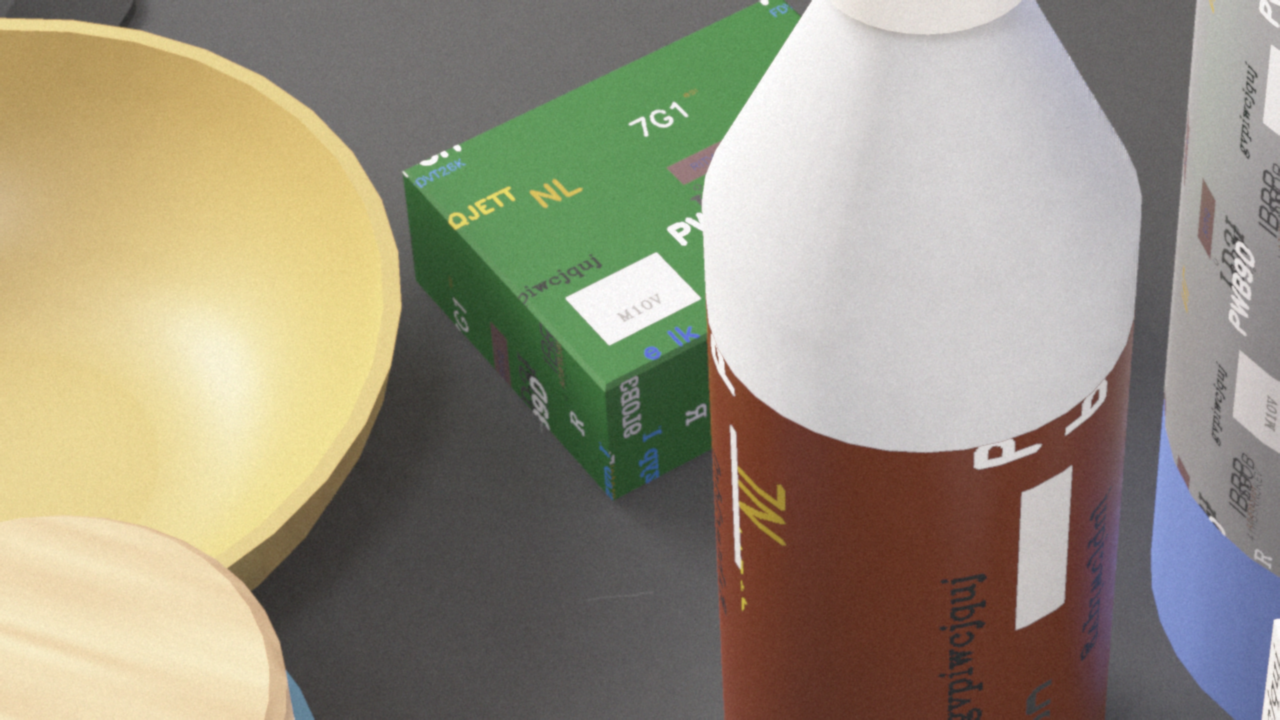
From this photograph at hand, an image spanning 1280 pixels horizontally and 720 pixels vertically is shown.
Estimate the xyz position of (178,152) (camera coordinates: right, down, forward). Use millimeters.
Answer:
(-83, -38, 686)

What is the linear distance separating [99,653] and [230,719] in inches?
0.83

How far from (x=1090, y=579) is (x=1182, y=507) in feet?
0.194

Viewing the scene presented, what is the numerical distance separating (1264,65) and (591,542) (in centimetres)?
17.4

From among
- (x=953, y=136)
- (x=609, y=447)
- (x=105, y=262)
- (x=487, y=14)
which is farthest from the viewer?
(x=487, y=14)

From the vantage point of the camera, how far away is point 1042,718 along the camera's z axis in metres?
0.564

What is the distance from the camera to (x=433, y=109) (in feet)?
2.390

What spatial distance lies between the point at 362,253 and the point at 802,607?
0.456 feet

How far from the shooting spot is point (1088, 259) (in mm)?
504

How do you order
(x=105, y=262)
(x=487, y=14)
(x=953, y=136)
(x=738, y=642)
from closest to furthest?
(x=953, y=136)
(x=738, y=642)
(x=105, y=262)
(x=487, y=14)

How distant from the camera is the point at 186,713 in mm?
480

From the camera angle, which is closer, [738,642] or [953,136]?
[953,136]

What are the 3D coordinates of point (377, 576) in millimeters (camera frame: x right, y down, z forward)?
(-45, 37, 648)

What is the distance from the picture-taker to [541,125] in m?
0.681

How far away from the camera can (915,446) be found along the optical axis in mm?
512

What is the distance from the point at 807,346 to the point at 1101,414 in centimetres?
4.7

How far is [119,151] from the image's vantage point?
690mm

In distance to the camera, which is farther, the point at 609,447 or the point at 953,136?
the point at 609,447

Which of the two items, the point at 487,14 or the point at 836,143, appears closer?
the point at 836,143

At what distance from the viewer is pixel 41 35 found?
2.244 ft

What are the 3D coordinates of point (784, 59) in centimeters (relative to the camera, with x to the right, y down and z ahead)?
(1.9, -4.0, 50.4)

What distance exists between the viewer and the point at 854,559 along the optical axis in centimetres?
53.2

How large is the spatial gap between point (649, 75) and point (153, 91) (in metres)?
0.090
